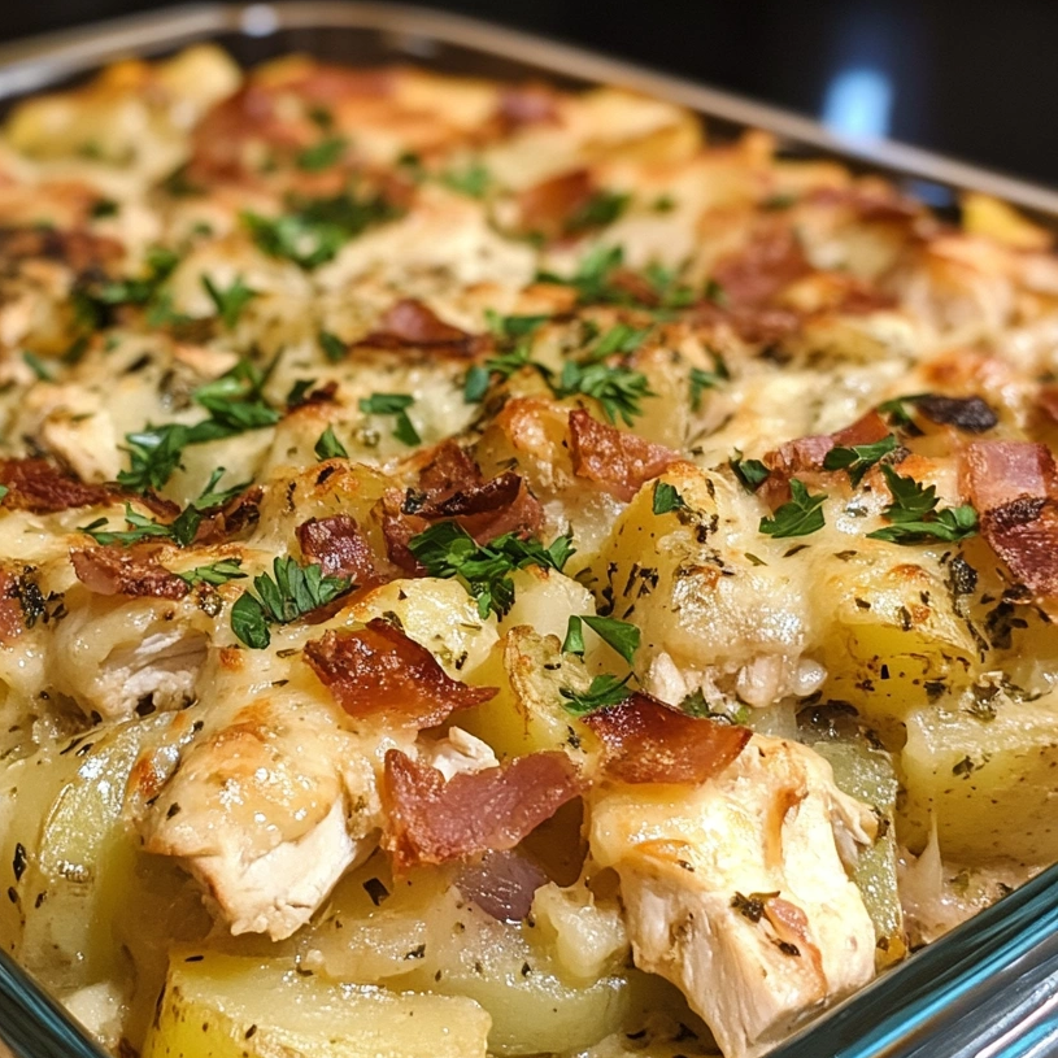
<question>So how long's the chopped parsley garnish at pixel (486, 561)?</question>
<answer>0.9 inches.</answer>
<question>How wide is the diced chicken piece at pixel (743, 889), for grasping purposes?</question>
<answer>1.2 inches.</answer>
<question>Tell me the actual length of the crispy bacon bit at pixel (470, 806).</question>
<answer>1.0 inches.</answer>
<question>how far is the diced chicken piece at pixel (743, 889) from the crispy bacon bit at pixel (470, 806) in real life</question>
<answer>1.4 inches.</answer>
<question>Looking at this photo, what's the depth of the chopped parsley garnish at pixel (486, 561)?</question>
<answer>12.8 inches.</answer>
